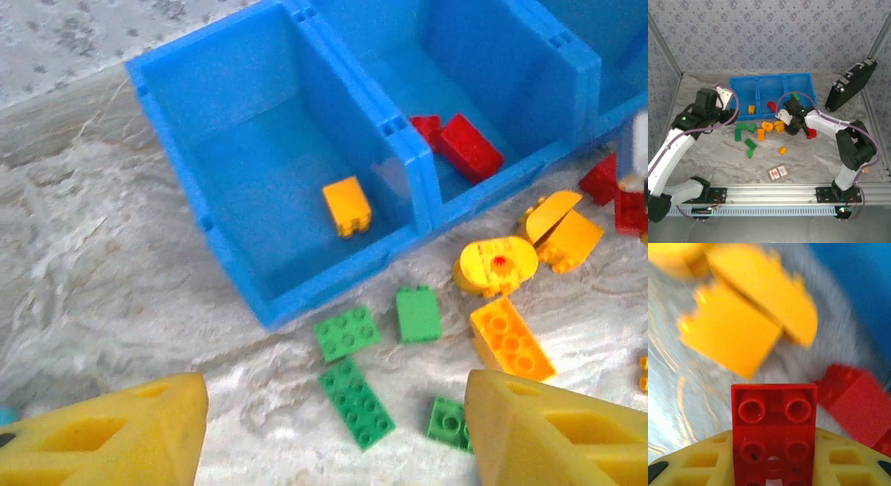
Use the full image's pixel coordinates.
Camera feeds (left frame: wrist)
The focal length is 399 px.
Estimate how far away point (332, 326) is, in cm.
32.8
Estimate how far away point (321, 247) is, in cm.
37.0
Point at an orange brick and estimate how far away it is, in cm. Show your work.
Position in the image: (511, 339)
Opposite edges: (483, 363), (531, 331)
Size in pixels = sqrt((531 - 483)^2 + (363 - 331)^2) = 58 px
Physical size: about 4.6 cm
Distance = focal length * physical size / size in pixels = 399 * 4.6 / 58 = 31.6 cm
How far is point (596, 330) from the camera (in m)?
0.330
